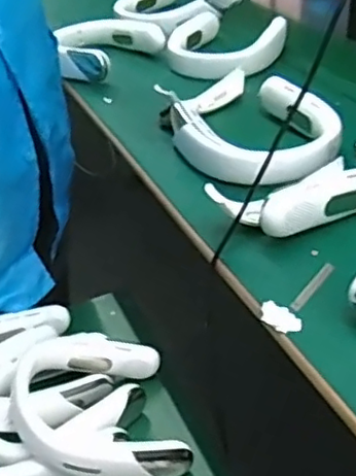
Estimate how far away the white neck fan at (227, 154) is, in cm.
88.3
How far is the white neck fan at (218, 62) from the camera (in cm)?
112.7
